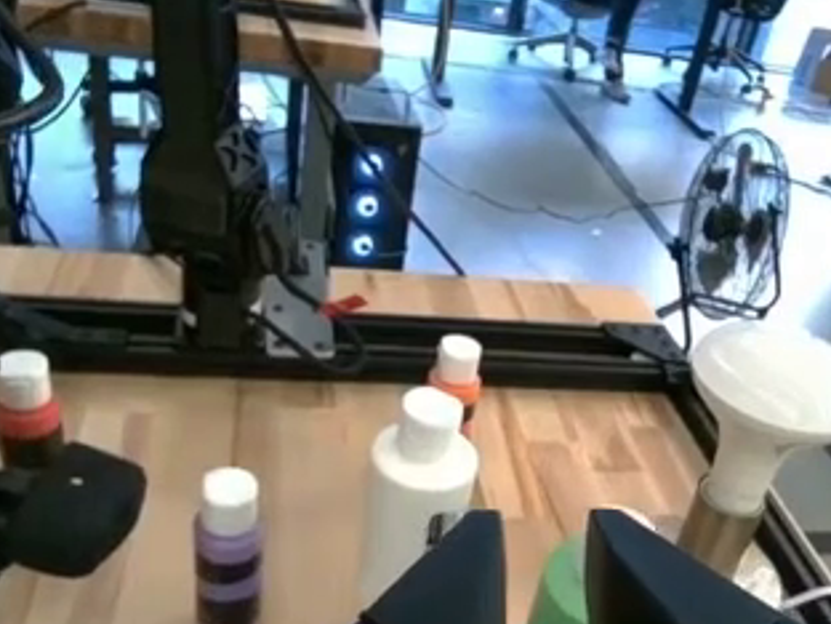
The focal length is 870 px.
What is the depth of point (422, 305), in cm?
77.0
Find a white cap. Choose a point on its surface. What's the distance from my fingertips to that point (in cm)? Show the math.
Where the fingertips would meet: at (564, 552), depth ≈ 10.9 cm
White cap: at (227, 484), depth ≈ 40.9 cm
Ahead = object depth − fingertip depth = 40.9 − 10.9 = 30.0 cm
Right of the fingertips ≈ -13.0 cm
Down from the fingertips ≈ 1.9 cm
Distance = √(ahead² + right² + down²) = √(30.0² + (-13.0)² + 1.9²) = 32.8 cm
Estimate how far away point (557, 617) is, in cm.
33.7
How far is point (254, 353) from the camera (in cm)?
64.2
